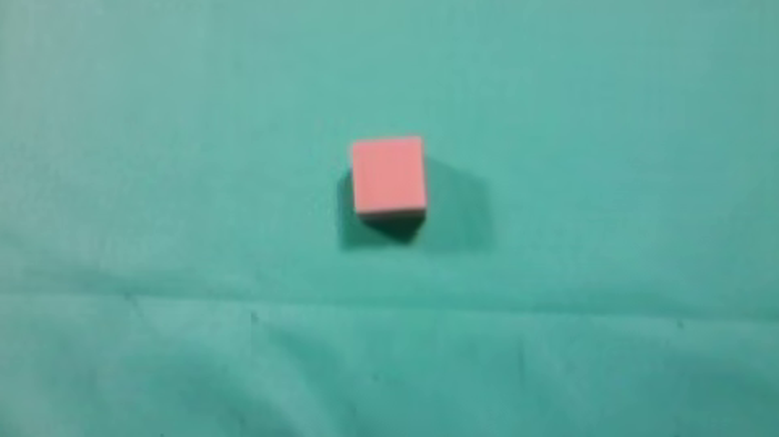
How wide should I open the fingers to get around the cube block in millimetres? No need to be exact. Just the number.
30

